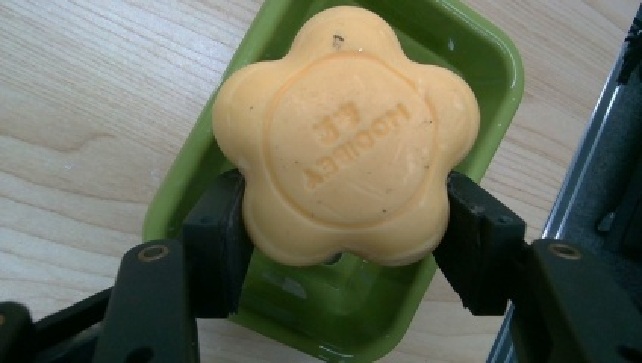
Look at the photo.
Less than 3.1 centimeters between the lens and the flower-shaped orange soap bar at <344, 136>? no
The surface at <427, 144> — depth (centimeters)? 7.3 centimeters
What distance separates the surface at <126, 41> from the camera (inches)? 5.1 inches
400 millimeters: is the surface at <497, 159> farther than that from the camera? no
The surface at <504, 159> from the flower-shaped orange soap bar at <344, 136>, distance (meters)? 0.123 meters
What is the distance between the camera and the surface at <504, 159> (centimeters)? 16.0 centimeters
